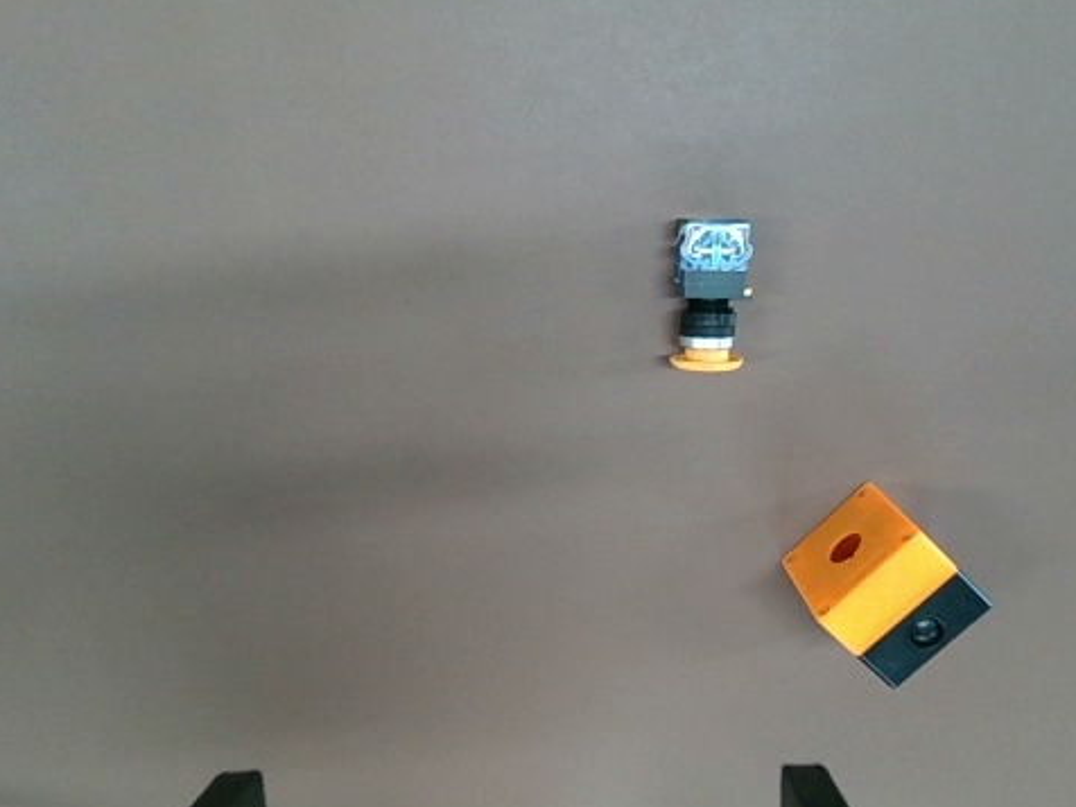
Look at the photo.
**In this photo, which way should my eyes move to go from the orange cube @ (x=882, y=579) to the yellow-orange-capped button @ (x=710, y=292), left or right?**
Left

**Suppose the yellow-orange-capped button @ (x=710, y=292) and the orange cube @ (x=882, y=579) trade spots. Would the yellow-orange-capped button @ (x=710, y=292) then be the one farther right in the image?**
Yes

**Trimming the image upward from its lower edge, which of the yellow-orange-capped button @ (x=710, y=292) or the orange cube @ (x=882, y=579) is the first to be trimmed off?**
The orange cube

